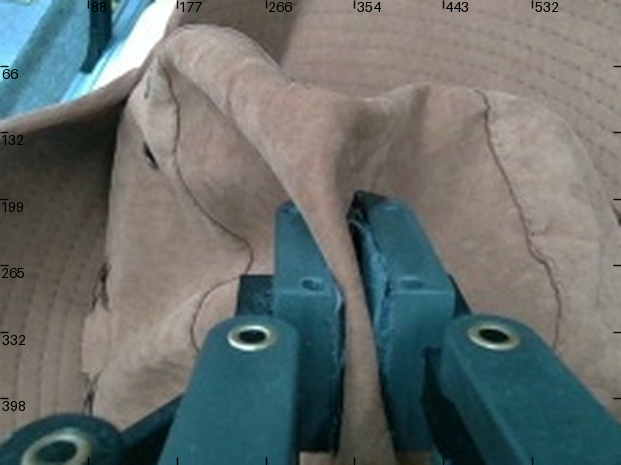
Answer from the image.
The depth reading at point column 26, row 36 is 1.4 m.
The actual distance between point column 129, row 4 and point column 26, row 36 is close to 0.3 m.
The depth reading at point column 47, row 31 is 1.4 m.
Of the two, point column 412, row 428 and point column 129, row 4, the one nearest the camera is point column 412, row 428.
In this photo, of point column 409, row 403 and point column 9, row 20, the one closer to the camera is point column 409, row 403.
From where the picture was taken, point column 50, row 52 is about 1.4 m away.
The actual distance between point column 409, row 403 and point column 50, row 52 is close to 1.5 m.
